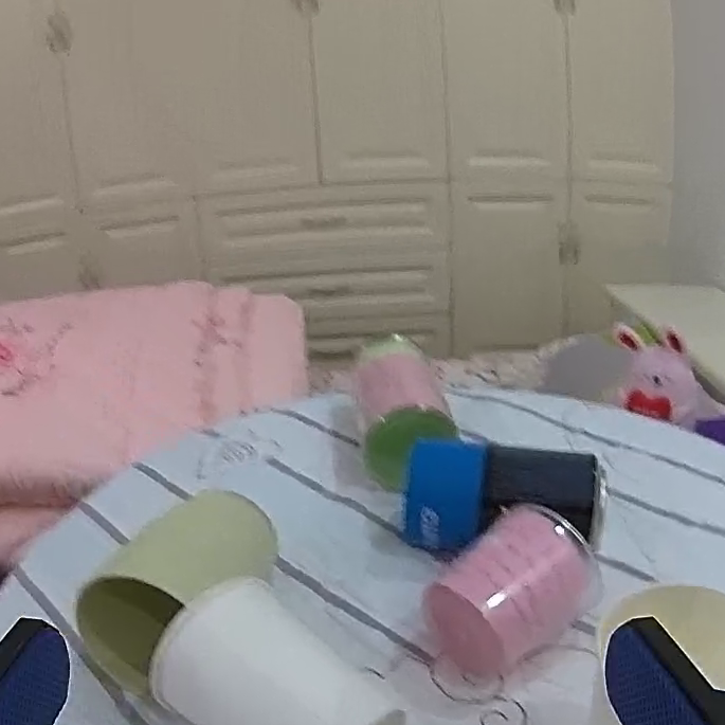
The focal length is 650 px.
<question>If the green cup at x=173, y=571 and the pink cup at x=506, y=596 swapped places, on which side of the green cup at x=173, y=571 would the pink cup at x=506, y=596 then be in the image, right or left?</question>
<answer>Left.</answer>
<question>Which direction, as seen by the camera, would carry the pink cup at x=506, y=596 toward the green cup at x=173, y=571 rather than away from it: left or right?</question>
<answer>Left.</answer>
